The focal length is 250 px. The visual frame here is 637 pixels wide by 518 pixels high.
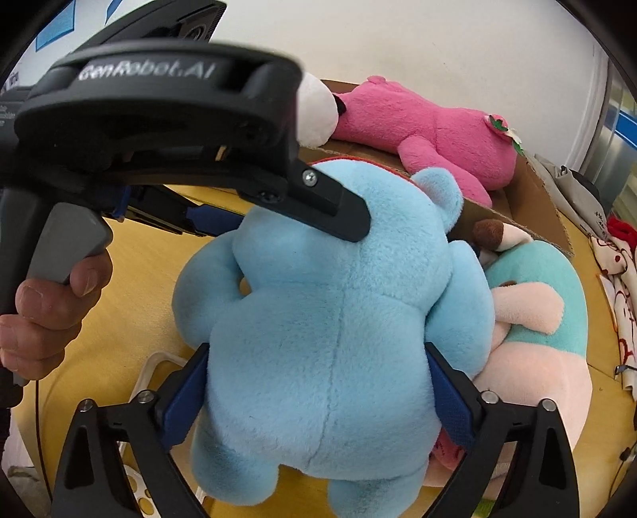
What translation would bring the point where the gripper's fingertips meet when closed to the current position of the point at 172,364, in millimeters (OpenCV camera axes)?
(-111, 33, 28)

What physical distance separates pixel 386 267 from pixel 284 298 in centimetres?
4.2

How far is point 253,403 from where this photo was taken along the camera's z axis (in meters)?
0.08

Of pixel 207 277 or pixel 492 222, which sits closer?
pixel 207 277

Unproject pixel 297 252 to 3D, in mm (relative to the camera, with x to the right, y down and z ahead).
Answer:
(-7, -9, 97)

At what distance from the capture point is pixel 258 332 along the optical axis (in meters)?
0.09

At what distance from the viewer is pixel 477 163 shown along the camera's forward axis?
23.5cm

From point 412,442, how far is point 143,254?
282 millimetres

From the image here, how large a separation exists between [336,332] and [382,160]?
30.9 centimetres

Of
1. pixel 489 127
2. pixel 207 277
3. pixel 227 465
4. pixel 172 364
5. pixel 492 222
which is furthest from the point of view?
pixel 489 127

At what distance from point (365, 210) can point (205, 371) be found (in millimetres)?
93

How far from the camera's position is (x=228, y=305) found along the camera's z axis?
4.20 inches

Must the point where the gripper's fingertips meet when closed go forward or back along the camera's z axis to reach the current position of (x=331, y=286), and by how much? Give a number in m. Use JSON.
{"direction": "back", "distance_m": 0.034}

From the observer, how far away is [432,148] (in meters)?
0.26

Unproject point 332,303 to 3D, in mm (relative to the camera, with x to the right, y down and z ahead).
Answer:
(7, 11, 92)

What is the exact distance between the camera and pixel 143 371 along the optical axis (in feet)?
0.48

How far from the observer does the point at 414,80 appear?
1.930ft

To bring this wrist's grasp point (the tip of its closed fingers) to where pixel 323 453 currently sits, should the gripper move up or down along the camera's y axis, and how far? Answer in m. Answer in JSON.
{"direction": "down", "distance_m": 0.032}

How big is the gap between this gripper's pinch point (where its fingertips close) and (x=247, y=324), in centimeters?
4.9

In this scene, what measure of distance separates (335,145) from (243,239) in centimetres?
30.2

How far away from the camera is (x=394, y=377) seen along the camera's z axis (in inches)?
3.28

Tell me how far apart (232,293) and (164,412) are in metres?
0.06

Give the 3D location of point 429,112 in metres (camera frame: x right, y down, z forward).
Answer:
(0.157, -0.220, 0.250)

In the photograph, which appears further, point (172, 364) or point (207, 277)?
point (172, 364)

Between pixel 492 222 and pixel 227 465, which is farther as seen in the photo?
pixel 492 222

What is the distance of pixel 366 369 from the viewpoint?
0.08 meters

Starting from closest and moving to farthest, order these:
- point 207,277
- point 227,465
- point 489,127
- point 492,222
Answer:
point 227,465
point 207,277
point 492,222
point 489,127
